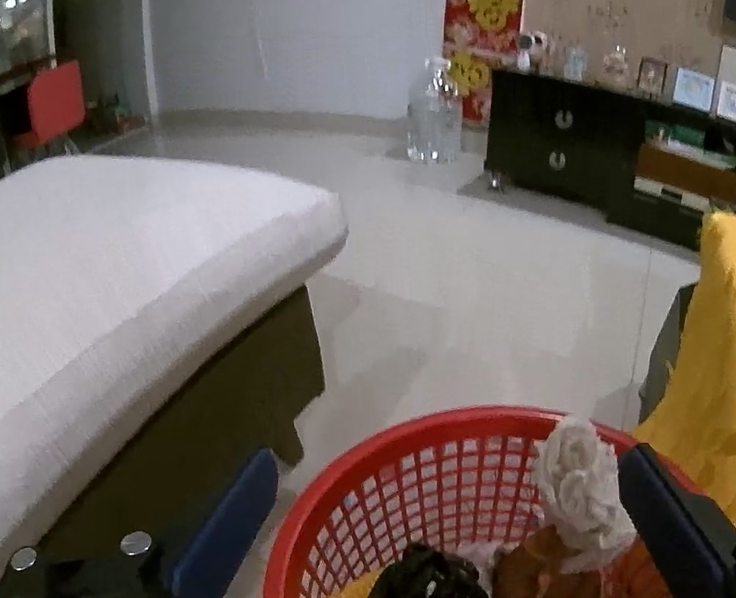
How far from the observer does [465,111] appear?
1849mm

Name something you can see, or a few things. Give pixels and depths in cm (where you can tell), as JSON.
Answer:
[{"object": "red plastic mesh basket", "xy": [373, 488]}, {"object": "crumpled white tissue", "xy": [582, 499], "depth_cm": 17.8}, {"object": "white cushioned couch", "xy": [64, 311], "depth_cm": 29.6}, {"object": "black TV cabinet", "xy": [630, 164], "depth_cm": 120.8}]

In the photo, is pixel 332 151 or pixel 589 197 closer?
pixel 589 197

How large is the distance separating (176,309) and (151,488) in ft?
0.57

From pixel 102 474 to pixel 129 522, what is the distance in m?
0.07

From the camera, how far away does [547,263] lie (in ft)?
3.69

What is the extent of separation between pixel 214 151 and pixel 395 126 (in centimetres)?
93.1

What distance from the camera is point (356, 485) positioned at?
0.21 m

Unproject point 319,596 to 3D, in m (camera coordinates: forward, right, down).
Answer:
(0.175, -0.028, 0.134)

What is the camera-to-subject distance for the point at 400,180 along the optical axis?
5.415ft

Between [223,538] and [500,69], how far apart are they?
1.50m

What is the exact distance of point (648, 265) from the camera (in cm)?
111.1

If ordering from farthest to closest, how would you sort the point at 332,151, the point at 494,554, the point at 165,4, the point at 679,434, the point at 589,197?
the point at 165,4 > the point at 332,151 > the point at 589,197 > the point at 679,434 > the point at 494,554

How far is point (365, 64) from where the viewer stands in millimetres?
2049

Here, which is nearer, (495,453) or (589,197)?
(495,453)

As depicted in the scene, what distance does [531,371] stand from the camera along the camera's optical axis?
0.81 meters

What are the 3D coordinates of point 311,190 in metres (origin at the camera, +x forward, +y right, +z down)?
(0.469, -0.062, -0.114)

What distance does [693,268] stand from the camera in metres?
1.09
